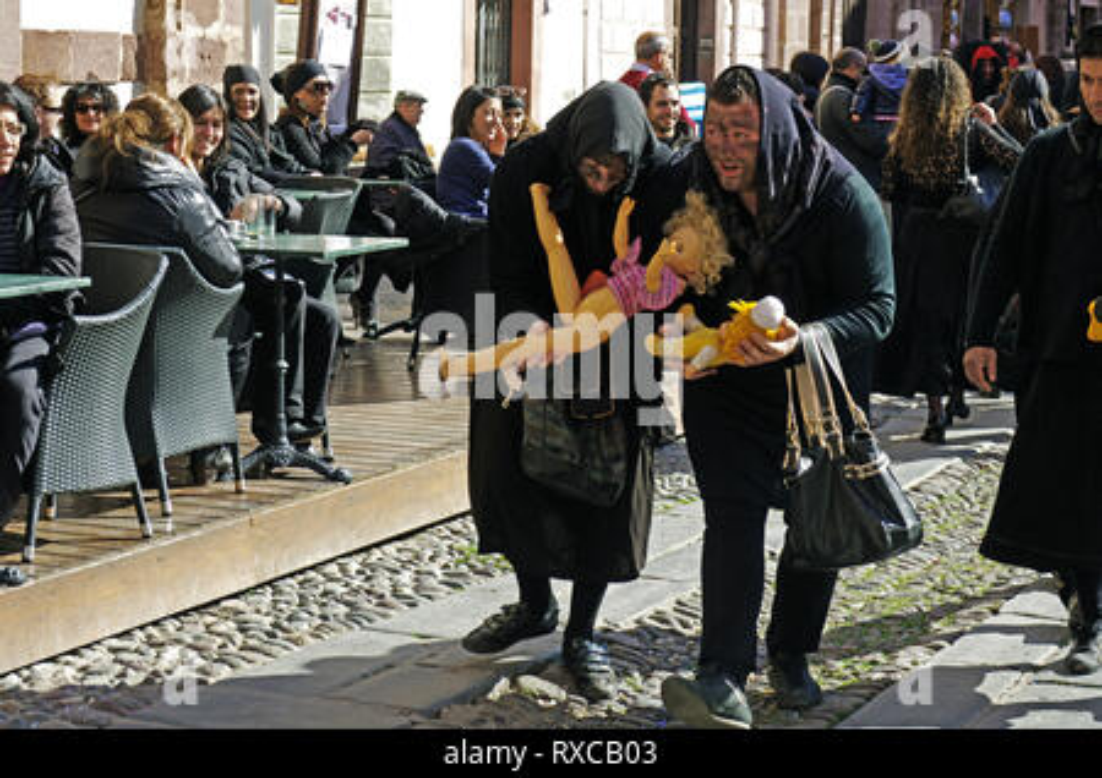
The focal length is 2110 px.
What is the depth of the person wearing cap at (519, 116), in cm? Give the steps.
Endpoints: (505, 85), (514, 144)
Real size ≈ 34.7 cm
Apparent size = √((514 − 505)² + (144 − 85)²) = 60 px
Depth = focal length × real size ÷ apparent size = 2110 × 34.7 ÷ 60 = 1220.3 cm
